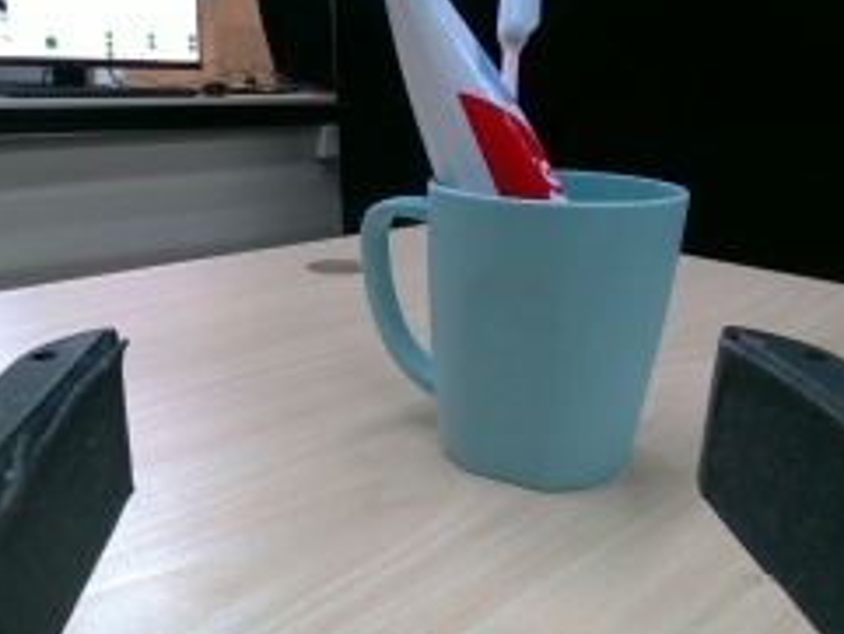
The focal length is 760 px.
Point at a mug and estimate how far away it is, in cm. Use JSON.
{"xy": [544, 324], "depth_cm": 24.8}
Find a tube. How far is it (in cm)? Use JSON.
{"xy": [457, 68], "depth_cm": 26.1}
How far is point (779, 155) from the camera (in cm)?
120.4
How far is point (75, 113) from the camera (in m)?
1.13
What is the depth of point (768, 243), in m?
1.23
